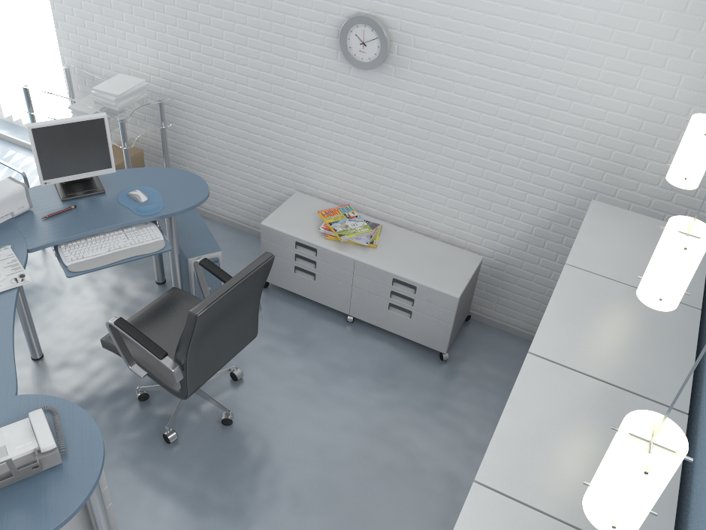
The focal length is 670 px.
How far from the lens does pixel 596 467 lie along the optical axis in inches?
75.0

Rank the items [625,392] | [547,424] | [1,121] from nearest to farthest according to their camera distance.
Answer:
1. [547,424]
2. [625,392]
3. [1,121]

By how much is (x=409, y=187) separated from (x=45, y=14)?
2838 mm

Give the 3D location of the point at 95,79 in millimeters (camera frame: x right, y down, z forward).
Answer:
(-1681, -1212, 4361)

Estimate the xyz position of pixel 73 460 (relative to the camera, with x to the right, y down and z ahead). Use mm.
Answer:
(-932, 653, 2228)

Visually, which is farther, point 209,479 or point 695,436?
point 209,479

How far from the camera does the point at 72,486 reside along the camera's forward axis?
215 cm

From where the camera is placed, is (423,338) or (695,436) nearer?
(695,436)

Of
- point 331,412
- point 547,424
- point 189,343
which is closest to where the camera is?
point 547,424

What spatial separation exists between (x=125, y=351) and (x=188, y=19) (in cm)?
205

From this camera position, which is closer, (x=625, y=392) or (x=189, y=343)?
(x=625, y=392)

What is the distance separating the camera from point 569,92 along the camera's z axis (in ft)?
10.3

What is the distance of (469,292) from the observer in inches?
149

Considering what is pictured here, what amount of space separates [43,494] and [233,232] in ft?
8.69

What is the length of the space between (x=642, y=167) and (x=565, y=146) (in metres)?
0.37

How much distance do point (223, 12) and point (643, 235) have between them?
8.34ft

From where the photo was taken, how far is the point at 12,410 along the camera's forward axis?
7.76ft

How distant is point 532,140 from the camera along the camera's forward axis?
11.0ft

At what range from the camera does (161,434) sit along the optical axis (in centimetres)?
324

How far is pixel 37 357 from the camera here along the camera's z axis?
3.54 meters

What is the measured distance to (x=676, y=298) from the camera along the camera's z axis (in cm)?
190

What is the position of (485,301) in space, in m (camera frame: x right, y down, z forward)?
(0.80, 0.22, 4.01)

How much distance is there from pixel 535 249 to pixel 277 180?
1.67 metres
